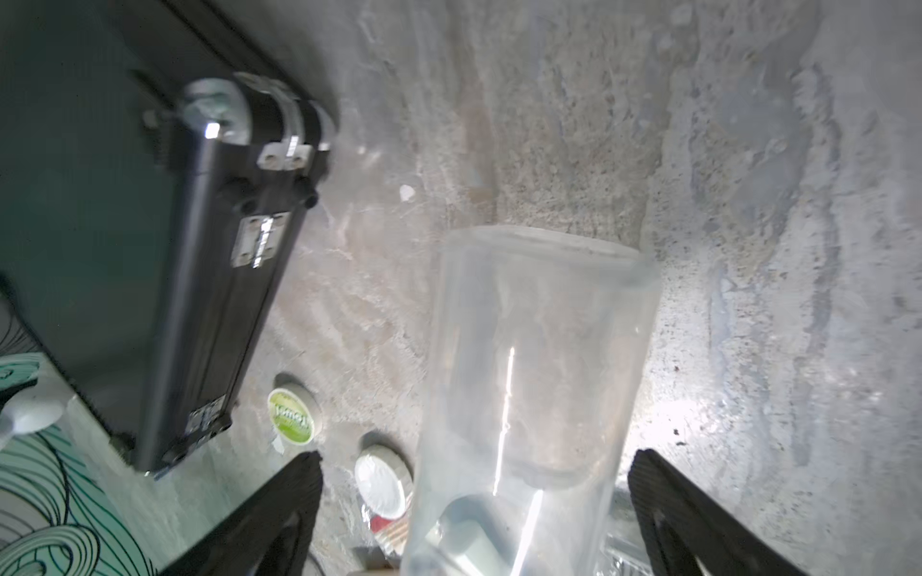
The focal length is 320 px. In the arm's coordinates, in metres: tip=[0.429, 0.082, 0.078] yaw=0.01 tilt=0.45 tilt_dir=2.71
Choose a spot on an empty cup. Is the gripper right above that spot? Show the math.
Empty cup: pixel (533, 374)
Spot straight below the gripper: (528, 360)
Error right in the picture: about 0.003 m
Error up in the picture: about -0.007 m
Picture right, in the arm's axes = (cos(yaw), sin(yaw)) = (cos(0.01), sin(0.01)) = (1.000, 0.010)
Picture up, in the arm's axes = (-sin(yaw), cos(yaw)) = (-0.010, 1.000)
Move = error right * picture right + error up * picture up = 0.003 * (1.000, 0.010) + (-0.007) * (-0.010, 1.000) = (0.003, -0.007) m
New position = tip + move = (0.429, 0.082) + (0.003, -0.007) = (0.432, 0.075) m
Distance to move = sqrt(0.003^2 + (-0.007)^2) = 0.008 m
Lined up (within 0.02 m)? 0.008 < 0.02, so yes
